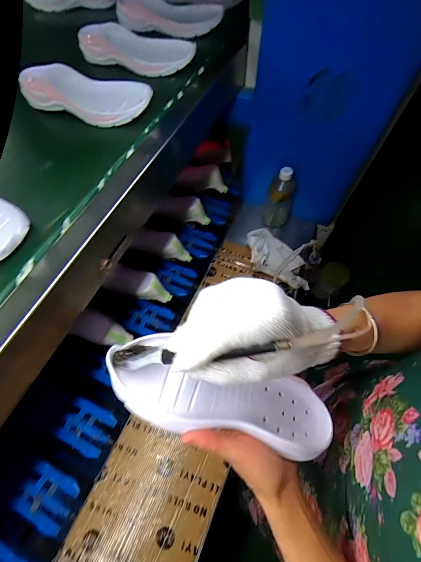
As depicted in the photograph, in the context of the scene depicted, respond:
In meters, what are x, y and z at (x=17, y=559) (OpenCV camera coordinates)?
(-0.363, 0.524, 0.496)

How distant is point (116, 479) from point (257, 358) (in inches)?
20.01

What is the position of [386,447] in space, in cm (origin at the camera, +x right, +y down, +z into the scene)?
(14.2, 13.4, 21.2)

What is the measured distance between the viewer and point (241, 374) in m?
0.213

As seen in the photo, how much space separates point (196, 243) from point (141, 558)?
70.9 centimetres

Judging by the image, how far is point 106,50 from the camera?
49.2 centimetres

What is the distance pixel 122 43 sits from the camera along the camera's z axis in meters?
0.515

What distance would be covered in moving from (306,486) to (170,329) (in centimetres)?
46.4

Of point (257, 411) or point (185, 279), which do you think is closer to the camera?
point (257, 411)

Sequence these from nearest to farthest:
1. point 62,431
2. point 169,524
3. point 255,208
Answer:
point 169,524 → point 62,431 → point 255,208

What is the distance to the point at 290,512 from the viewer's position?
239mm

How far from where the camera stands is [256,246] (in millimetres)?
701

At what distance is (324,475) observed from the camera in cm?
31.5

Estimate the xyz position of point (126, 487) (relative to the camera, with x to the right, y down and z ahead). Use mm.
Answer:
(-165, 407, 518)

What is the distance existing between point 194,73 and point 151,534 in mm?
844

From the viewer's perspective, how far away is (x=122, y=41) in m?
0.513

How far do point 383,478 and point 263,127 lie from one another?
2.271 feet

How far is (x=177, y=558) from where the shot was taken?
0.473m

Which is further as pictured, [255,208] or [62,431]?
[255,208]

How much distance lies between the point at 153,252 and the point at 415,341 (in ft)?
2.085

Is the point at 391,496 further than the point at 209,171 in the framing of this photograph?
No

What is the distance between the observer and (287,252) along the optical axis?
744mm

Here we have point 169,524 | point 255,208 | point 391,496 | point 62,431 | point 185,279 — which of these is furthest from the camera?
point 255,208
